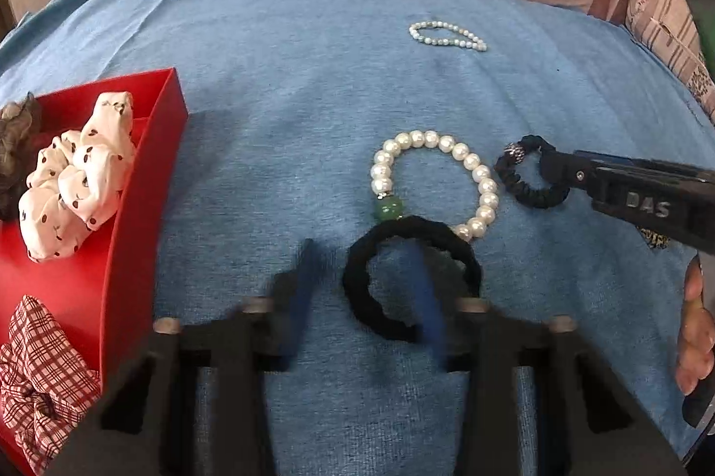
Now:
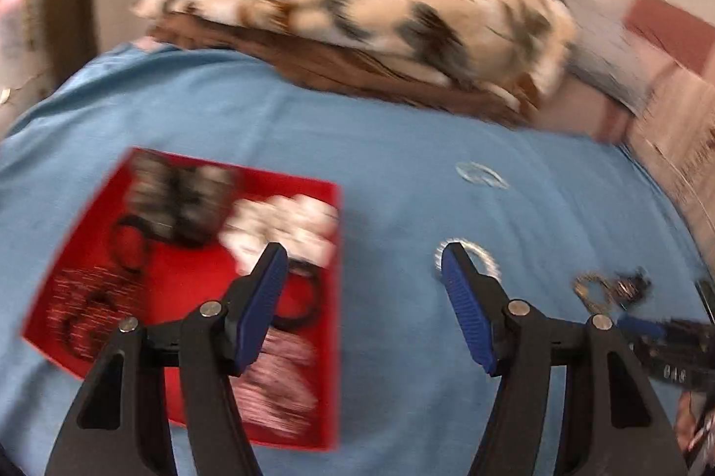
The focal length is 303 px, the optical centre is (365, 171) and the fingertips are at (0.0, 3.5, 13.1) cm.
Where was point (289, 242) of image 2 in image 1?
[73, 179]
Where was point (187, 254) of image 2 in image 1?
[4, 235]
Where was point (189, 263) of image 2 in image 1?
[4, 247]
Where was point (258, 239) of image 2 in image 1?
[31, 191]
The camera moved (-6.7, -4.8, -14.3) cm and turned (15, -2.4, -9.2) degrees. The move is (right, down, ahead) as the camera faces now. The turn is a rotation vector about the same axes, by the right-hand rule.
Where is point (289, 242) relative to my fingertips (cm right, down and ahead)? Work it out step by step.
In image 1: (73, 179)
Lens distortion: too large to triangulate
Estimated depth: about 23.1 cm
Right of the camera: about -6.0 cm
Down from the camera: about 5.7 cm
Offset = (right, down, depth) - fingertips = (-6.0, 5.7, 23.1) - (0.0, 3.5, 13.1) = (-6.0, 2.2, 10.0) cm
Between the fingers? no
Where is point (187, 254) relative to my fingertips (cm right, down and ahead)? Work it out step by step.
In image 1: (4, 235)
Lens distortion: too large to triangulate
Estimated depth: about 22.1 cm
Right of the camera: about -15.3 cm
Down from the camera: about 7.2 cm
Offset = (right, down, depth) - fingertips = (-15.3, 7.2, 22.1) - (0.0, 3.5, 13.1) = (-15.3, 3.7, 9.0) cm
Between the fingers? no
